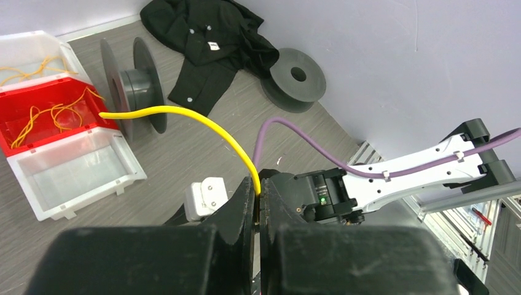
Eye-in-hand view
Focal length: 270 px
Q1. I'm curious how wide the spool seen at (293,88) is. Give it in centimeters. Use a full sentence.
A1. The span of the spool seen at (293,88) from edge to edge is 17.4 centimeters.

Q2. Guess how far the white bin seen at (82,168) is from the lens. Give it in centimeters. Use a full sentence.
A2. The depth of the white bin seen at (82,168) is 53.4 centimeters.

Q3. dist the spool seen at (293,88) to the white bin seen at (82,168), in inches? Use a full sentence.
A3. Going straight from the spool seen at (293,88) to the white bin seen at (82,168) covers 22.2 inches.

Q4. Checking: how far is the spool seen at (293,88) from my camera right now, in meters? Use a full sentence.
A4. The camera is separated from the spool seen at (293,88) by 0.779 meters.

